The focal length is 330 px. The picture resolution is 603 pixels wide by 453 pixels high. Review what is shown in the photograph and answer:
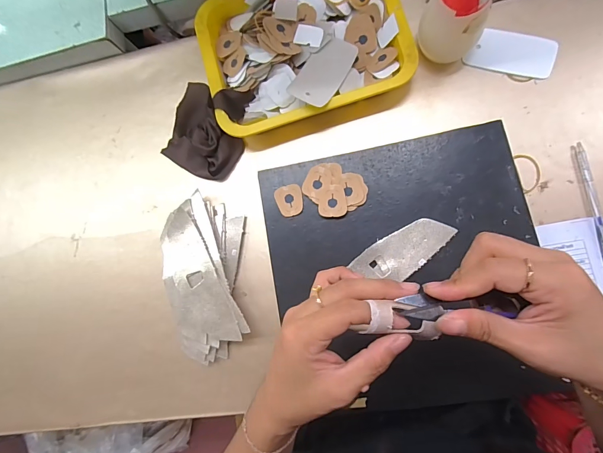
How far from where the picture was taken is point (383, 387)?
403mm

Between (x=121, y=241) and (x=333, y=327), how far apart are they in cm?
37.8

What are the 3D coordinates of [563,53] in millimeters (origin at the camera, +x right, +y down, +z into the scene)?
(321, -212, 407)

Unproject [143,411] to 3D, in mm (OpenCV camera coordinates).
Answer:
(-212, 248, 446)

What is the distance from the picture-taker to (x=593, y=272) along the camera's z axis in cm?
37.8

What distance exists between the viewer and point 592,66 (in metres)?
0.403

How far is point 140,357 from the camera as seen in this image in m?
0.455

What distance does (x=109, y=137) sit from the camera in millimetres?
488

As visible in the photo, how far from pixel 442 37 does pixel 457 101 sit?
3.23 inches

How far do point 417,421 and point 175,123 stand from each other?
48.5cm

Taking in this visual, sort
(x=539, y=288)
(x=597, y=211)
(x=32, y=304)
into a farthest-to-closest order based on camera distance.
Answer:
(x=32, y=304)
(x=597, y=211)
(x=539, y=288)

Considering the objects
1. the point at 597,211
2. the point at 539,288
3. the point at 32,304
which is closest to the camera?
the point at 539,288

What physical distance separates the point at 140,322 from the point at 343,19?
493mm

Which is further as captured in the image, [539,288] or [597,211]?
[597,211]

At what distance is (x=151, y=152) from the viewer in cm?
47.3

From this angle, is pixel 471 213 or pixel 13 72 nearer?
pixel 471 213

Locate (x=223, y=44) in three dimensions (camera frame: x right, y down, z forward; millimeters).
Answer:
(-104, -241, 442)

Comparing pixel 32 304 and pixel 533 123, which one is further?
pixel 32 304

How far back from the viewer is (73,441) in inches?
33.47

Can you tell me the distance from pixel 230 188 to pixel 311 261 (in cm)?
15.8

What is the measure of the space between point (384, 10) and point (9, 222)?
611mm

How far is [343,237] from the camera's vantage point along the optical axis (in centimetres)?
40.3

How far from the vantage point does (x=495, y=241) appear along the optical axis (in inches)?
8.29
